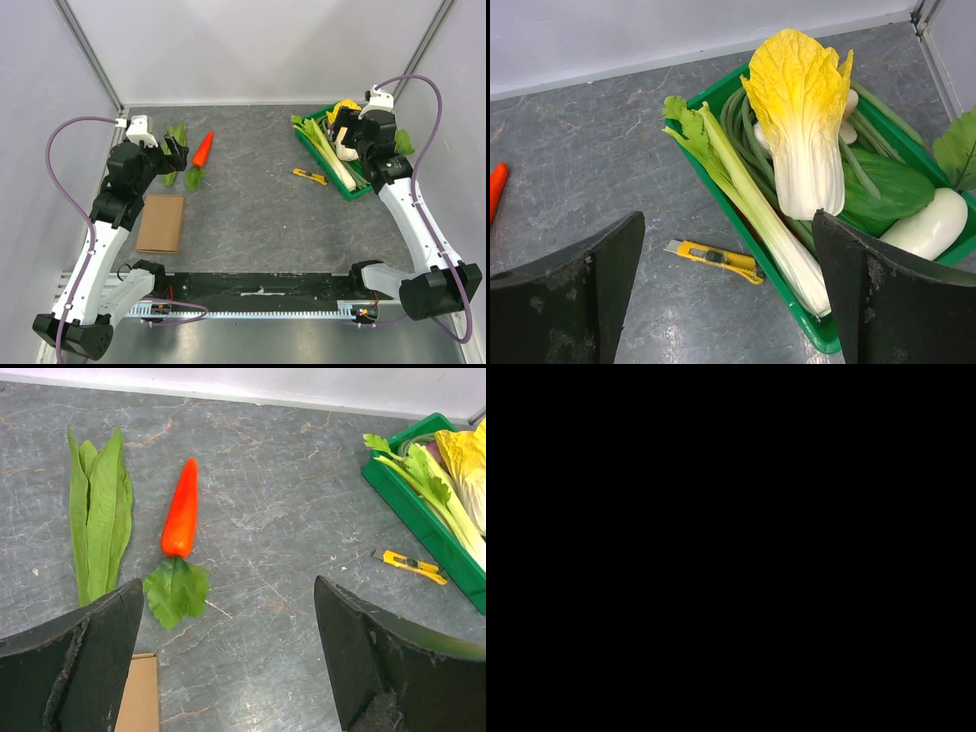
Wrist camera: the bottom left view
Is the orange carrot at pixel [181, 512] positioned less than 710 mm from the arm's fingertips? Yes
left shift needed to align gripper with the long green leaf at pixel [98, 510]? Yes
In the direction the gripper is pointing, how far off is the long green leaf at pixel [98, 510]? 21.0 cm
